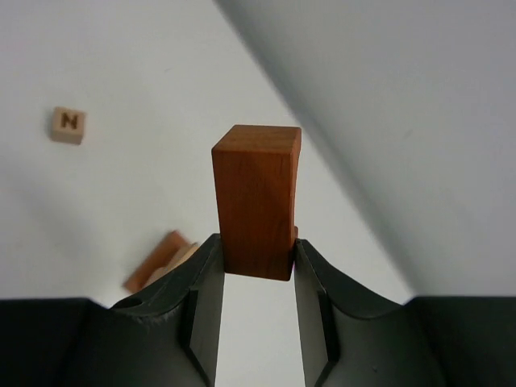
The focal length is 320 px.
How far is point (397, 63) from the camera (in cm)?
52.2
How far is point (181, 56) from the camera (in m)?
0.48
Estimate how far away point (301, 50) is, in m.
0.60
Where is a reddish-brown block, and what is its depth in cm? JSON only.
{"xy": [255, 157], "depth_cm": 11.0}
